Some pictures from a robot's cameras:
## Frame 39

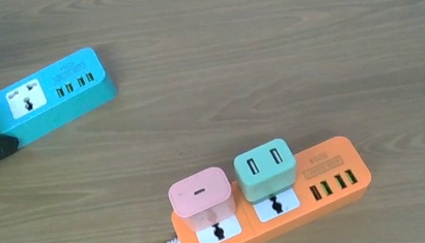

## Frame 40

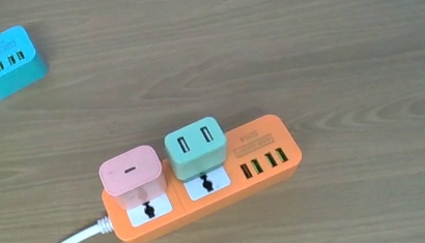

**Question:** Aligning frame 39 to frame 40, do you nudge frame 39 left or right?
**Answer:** left

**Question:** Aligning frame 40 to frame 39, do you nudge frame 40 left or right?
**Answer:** right

